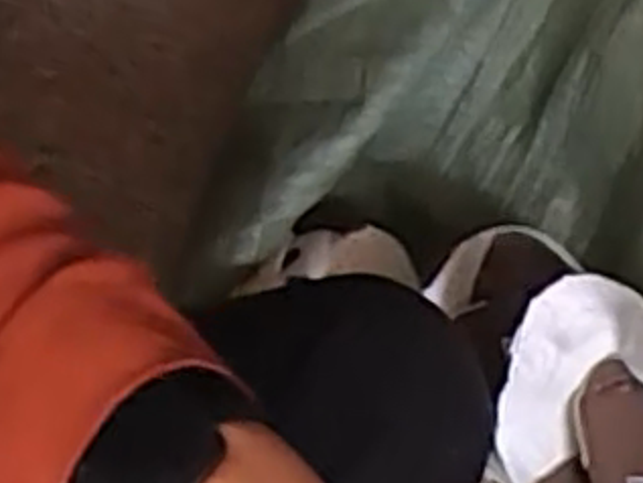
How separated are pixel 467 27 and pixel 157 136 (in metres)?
0.272

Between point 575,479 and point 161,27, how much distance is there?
0.582 meters

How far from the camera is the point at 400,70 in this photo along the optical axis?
0.837 metres

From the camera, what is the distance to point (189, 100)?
105.4cm

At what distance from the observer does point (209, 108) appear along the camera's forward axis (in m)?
1.030

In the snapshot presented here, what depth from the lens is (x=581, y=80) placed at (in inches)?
35.50

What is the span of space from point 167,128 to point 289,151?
20.7cm

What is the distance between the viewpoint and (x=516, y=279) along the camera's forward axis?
2.938 feet

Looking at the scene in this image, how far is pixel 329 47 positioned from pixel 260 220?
0.413 ft

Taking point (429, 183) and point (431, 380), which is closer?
point (431, 380)

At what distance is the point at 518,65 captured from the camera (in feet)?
3.034

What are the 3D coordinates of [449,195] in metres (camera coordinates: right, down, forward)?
(0.096, -0.034, 0.963)

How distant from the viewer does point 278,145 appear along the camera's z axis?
86.1cm

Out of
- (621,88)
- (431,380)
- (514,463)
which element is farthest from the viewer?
(621,88)

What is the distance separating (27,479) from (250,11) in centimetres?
83.2

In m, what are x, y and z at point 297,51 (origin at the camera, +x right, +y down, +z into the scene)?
(-0.016, -0.128, 0.871)

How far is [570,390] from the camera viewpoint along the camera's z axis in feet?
2.528

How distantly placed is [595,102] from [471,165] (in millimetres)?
107

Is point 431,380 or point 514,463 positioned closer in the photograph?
point 431,380

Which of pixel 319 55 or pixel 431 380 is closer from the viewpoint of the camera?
pixel 431 380

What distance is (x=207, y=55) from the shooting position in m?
1.087

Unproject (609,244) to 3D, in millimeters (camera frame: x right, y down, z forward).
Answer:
(204, 2, 898)

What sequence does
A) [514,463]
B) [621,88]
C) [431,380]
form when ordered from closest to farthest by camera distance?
[431,380], [514,463], [621,88]
